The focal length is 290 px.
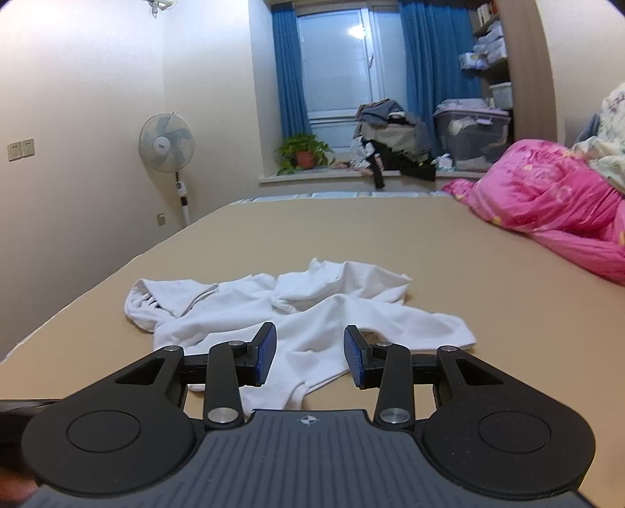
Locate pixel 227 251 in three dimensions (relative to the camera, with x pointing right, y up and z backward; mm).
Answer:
(-252, 34, -860)

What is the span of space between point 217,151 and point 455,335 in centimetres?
209.2

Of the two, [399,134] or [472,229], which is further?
[399,134]

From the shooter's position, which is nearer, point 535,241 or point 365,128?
point 535,241

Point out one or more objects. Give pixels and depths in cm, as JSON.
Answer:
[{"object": "standing fan", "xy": [167, 144], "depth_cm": 170.1}, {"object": "pink quilt", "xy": [547, 206], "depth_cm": 68.1}, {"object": "storage bin", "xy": [473, 129], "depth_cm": 165.5}, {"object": "potted plant", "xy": [305, 152], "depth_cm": 224.2}]

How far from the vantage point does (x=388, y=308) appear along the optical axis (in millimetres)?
409

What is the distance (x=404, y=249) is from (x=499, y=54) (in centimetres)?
199.7

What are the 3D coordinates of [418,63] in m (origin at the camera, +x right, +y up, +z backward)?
(0.927, 1.714, -1.971)

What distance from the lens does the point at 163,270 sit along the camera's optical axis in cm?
76.3

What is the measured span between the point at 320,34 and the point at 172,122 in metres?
1.648

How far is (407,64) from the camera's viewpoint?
2.033 metres

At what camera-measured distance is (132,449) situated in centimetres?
4.2

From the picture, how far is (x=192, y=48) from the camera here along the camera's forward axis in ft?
5.622

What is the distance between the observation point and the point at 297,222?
42.06 inches

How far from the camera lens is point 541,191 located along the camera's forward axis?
0.730 metres

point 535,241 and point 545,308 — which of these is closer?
point 545,308

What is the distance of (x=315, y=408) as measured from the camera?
0.325 m

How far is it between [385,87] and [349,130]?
0.545m
